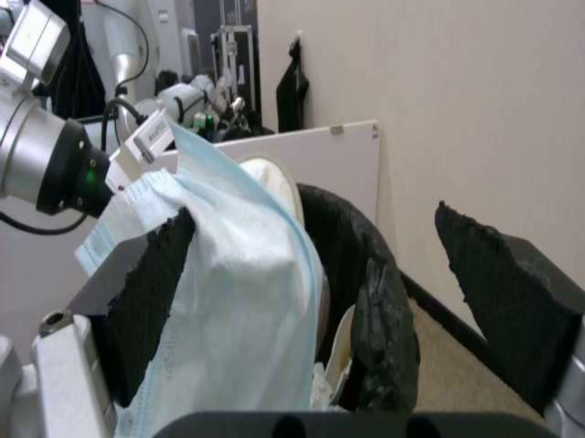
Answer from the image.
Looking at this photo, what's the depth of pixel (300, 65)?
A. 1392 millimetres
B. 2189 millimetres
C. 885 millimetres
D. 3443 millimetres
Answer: A.
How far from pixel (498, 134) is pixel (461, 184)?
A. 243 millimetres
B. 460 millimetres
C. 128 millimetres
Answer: C.
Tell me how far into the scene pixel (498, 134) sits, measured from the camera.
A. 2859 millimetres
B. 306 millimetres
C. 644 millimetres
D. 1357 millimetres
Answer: C.
